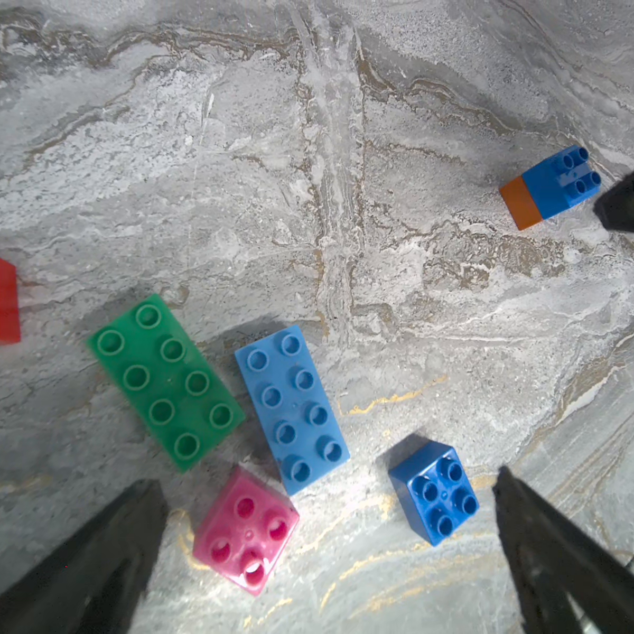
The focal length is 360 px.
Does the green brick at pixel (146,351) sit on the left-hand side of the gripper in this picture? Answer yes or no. Yes.
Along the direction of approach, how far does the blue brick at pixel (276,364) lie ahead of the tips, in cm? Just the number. 6.9
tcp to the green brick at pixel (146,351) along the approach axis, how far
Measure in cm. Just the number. 5.8
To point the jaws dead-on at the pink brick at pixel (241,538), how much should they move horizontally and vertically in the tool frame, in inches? left 1.4, down 2.2
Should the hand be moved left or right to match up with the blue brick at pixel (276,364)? left
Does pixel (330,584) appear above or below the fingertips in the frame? Below.
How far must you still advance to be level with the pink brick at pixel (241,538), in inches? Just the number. 1.0
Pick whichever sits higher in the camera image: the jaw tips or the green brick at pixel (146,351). The green brick at pixel (146,351).
